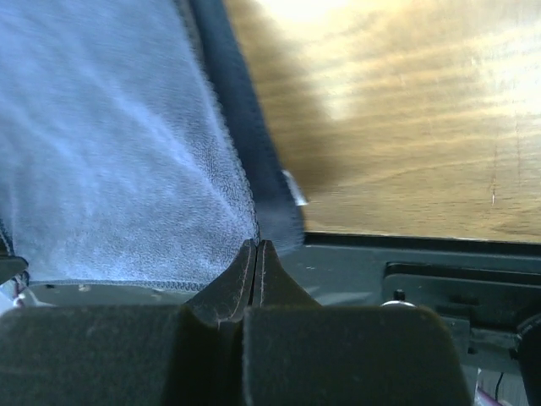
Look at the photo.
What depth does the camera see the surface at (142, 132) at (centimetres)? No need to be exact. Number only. 20
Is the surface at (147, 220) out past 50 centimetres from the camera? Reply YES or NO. NO
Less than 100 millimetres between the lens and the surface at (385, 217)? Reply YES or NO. NO
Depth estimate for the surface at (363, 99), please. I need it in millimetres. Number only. 157
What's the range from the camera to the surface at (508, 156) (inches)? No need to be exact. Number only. 6
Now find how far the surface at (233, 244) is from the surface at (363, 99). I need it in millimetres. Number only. 108
